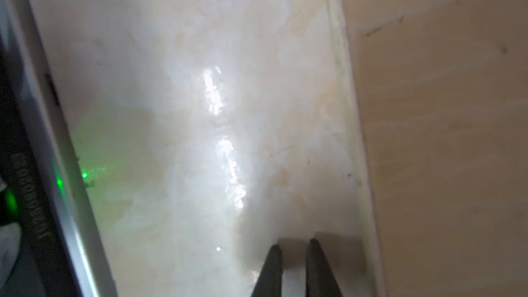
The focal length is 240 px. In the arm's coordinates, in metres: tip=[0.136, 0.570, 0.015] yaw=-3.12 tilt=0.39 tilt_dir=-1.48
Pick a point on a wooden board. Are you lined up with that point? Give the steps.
Wooden board: at (501, 136)
Going straight down, the gripper lands at: (291, 256)
Gap right in the picture ~ 0.075 m
Gap up in the picture ~ 0.048 m
Picture right, in the arm's axes = (cos(yaw), sin(yaw)) = (cos(-3.12), sin(-3.12)) = (-1.000, -0.022)
Picture up, in the arm's axes = (-sin(yaw), cos(yaw)) = (0.022, -1.000)
Move = gap right * picture right + gap up * picture up = 0.075 * (-1.000, -0.022) + 0.048 * (0.022, -1.000) = (-0.074, -0.050) m
Target = tip + move = (0.136, 0.570) + (-0.074, -0.050) = (0.062, 0.520) m
Length of the move = sqrt((-0.074)**2 + (-0.050)**2) = 0.089 m
Lined up (within 0.02 m)? 0.089 >= 0.02, so no
